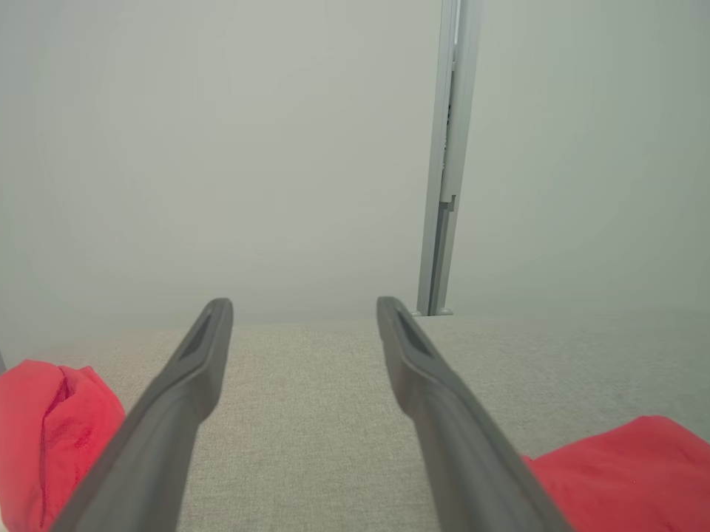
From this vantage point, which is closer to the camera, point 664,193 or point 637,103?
point 637,103

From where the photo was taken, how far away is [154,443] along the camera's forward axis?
0.185 feet

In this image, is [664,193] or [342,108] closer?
[342,108]

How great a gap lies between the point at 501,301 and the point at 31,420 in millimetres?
882

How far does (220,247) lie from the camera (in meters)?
0.711

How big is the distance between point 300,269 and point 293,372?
40.5 centimetres

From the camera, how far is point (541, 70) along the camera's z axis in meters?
0.741

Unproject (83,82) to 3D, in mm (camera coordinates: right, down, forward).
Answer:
(-468, -321, 576)

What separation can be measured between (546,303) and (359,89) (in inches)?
25.41

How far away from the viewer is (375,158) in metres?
0.729

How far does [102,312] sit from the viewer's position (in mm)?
695

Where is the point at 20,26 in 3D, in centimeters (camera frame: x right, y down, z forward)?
(-55.2, -40.2, 52.9)

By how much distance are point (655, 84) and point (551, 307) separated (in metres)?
0.502

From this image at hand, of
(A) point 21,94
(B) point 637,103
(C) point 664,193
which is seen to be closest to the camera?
(A) point 21,94

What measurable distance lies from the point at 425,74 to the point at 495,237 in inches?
14.51

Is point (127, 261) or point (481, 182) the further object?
point (481, 182)

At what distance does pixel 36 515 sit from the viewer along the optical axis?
17.9cm

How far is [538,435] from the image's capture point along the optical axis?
0.299m

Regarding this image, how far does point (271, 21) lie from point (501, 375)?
65.4 centimetres

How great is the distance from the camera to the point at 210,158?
661mm

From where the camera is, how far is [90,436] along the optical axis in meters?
0.231

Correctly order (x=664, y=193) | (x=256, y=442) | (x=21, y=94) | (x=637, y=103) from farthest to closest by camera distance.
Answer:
(x=664, y=193)
(x=637, y=103)
(x=21, y=94)
(x=256, y=442)

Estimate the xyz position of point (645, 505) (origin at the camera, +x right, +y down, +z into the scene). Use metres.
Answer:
(0.165, 0.136, 0.211)
